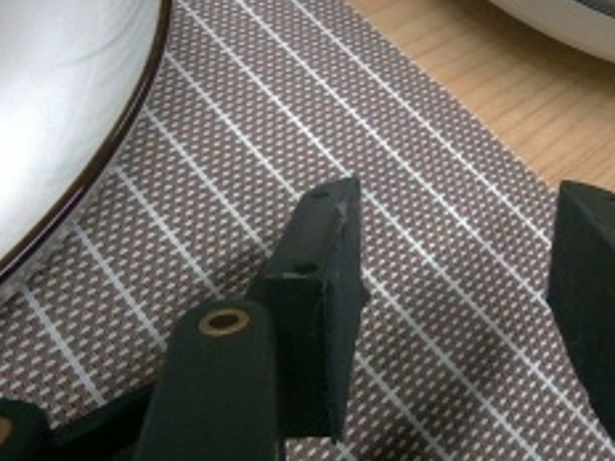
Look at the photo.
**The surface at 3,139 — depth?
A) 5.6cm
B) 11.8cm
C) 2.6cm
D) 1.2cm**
B) 11.8cm

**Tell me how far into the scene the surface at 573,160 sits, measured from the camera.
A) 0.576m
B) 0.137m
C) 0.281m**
B) 0.137m

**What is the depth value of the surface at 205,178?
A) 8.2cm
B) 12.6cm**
B) 12.6cm

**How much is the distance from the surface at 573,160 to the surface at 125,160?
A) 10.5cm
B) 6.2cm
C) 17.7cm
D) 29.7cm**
A) 10.5cm

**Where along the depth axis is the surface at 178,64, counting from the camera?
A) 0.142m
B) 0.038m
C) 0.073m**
A) 0.142m

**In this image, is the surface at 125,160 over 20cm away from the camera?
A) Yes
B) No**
B) No

